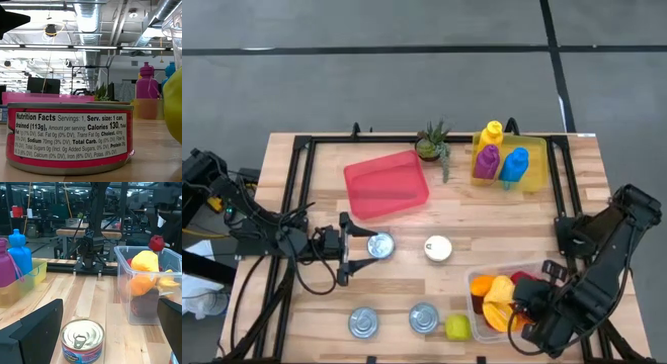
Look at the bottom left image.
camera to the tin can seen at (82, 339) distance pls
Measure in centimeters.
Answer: 30.9
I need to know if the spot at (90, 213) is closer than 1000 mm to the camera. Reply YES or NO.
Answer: YES
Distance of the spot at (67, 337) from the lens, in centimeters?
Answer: 31.4
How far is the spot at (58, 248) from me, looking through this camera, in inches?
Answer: 105.4
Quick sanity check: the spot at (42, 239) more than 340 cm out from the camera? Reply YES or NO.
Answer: YES
